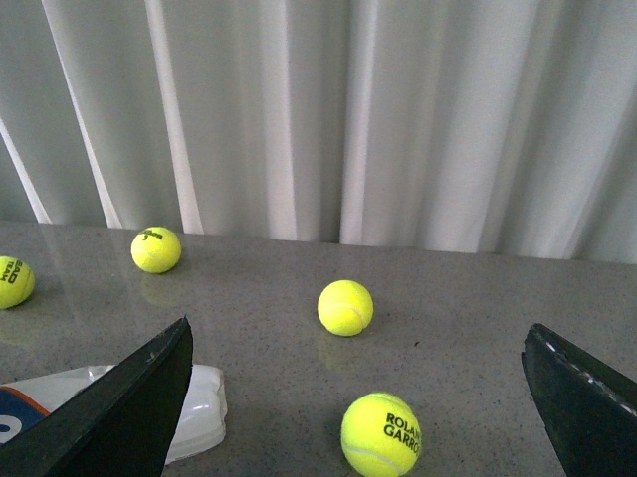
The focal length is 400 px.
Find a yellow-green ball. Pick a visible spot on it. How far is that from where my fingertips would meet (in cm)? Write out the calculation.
Where the fingertips would meet: at (350, 332), depth: about 10.0 cm
Yellow-green ball: at (345, 305), depth: about 45.2 cm
Ahead = object depth - fingertip depth = 45.2 - 10.0 = 35.2 cm
Right of the fingertips: about 2.3 cm
Down from the fingertips: about 4.8 cm
Distance = sqrt(ahead^2 + right^2 + down^2) = sqrt(35.2^2 + 2.3^2 + 4.8^2) = 35.6 cm
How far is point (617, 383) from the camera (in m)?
0.075
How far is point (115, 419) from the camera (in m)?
0.069
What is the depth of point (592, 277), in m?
0.606
